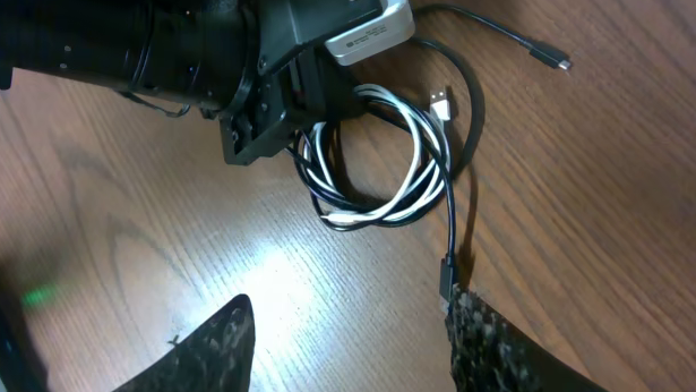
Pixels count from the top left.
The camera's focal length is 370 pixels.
how about point (570, 358), is it farther than 0.1 metres from the camera
Yes
I want to know how far point (374, 300) is from the camera. In metres, please.
Around 0.281 metres
How far away does point (226, 283) sit from the point where this was shot? In metres, please.
Around 0.313 metres
Compare the depth of point (626, 122) and point (202, 278); which is closer to the camera?
Point (626, 122)
